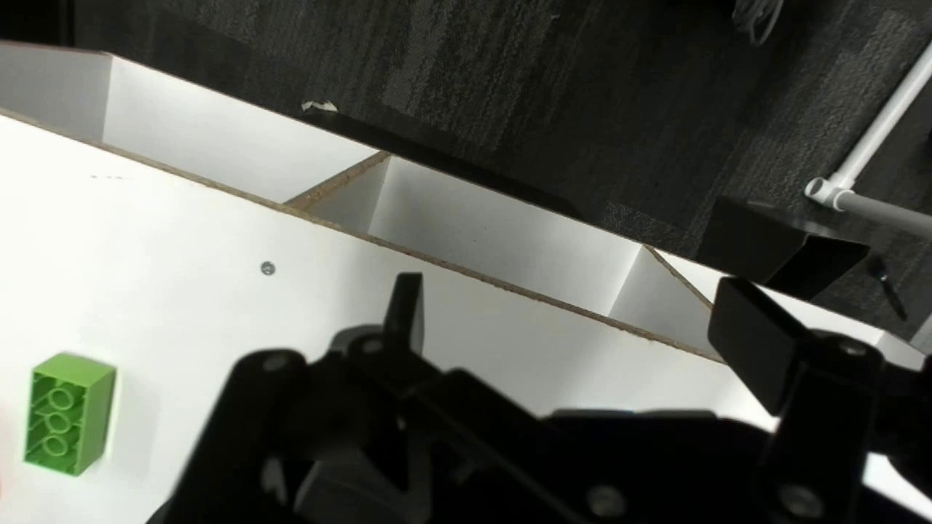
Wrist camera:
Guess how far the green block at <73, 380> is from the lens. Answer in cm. Roughly 29 cm.
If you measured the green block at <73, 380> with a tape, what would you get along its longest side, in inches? It's 3 in long.
